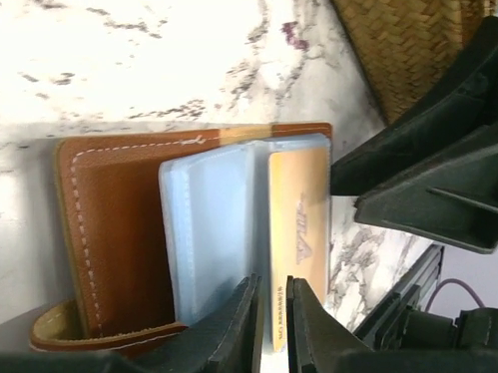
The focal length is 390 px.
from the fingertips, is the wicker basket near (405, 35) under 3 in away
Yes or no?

no

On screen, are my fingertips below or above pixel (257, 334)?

Above.

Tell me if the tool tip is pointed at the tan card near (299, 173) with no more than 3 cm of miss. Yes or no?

yes

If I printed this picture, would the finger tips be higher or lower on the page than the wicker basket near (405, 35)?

Lower.

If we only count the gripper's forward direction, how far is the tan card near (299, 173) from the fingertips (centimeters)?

About 5 cm.

